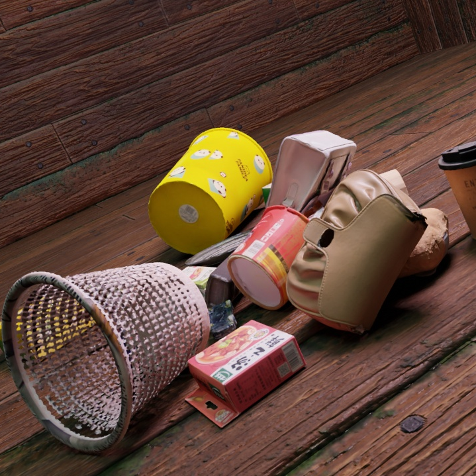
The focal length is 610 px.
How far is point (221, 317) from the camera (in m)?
0.892
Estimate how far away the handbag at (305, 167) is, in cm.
109.3
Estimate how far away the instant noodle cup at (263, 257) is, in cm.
92.8
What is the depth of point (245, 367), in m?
0.717
